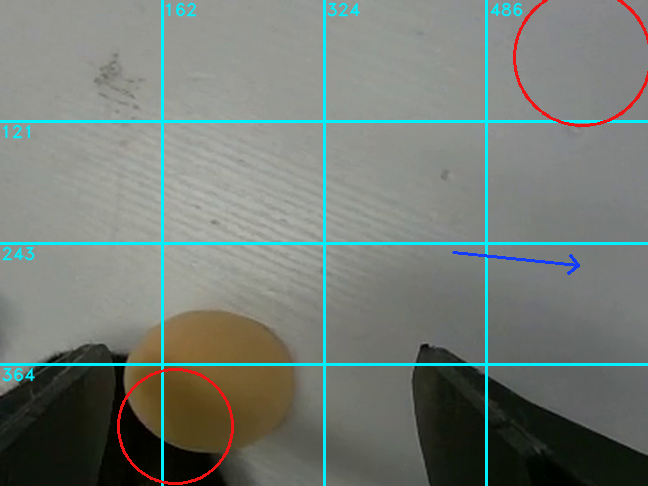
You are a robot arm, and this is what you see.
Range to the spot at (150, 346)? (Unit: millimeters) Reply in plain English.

Maybe 184 mm.

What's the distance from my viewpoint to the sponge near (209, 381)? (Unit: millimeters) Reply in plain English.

The sponge near (209, 381) sits about 183 mm away.

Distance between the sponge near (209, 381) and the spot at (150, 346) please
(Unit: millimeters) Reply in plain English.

It comes to 19 mm.

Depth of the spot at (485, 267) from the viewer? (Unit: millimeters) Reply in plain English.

Roughly 208 mm from the viewpoint.

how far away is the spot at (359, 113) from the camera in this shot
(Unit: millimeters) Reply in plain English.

Estimated at 213 mm.

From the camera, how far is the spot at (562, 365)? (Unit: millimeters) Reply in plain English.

Approximately 205 mm.

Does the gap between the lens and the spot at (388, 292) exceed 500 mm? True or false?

false

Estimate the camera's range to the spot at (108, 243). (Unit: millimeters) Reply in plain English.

It's about 213 mm away.

